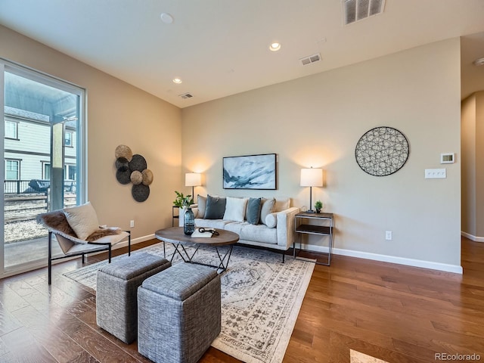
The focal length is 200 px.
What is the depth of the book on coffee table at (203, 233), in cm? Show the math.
Edges: (192, 233), (214, 233)
Actual span ≈ 27.9 cm
Span in pixels = 214 - 192 = 22 px
Distance = focal length * actual span / span in pixels = 200 * 27.9 / 22 = 253.6 cm
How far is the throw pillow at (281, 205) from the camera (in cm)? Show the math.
Edges: (274, 205), (290, 205)
Actual span ≈ 29.2 cm
Span in pixels = 290 - 274 = 16 px
Distance = focal length * actual span / span in pixels = 200 * 29.2 / 16 = 365.0 cm
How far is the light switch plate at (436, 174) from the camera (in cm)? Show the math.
Edges: (424, 173), (446, 173)
Actual span ≈ 29.3 cm
Span in pixels = 446 - 424 = 22 px
Distance = focal length * actual span / span in pixels = 200 * 29.3 / 22 = 266.4 cm
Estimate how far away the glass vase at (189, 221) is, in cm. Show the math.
Edges: (189, 207), (189, 235)
Actual span ≈ 38.0 cm
Span in pixels = 235 - 207 = 28 px
Distance = focal length * actual span / span in pixels = 200 * 38.0 / 28 = 271.4 cm
